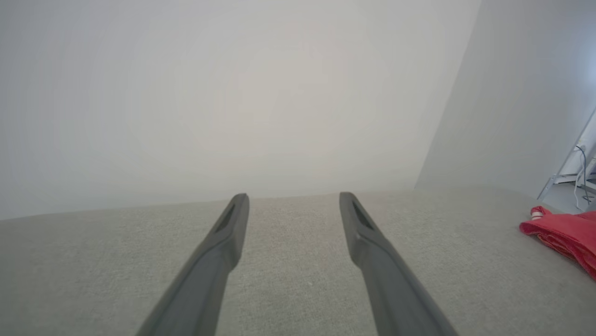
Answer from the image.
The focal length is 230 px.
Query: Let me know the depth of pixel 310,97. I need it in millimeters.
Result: around 516 millimeters
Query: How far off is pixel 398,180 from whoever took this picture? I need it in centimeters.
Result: around 70.9 centimeters
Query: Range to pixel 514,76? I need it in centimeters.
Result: around 66.4 centimeters
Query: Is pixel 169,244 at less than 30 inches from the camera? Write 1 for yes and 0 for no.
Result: 1
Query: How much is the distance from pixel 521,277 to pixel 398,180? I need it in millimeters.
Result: around 470 millimeters
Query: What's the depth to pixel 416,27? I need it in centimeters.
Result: around 51.3 centimeters
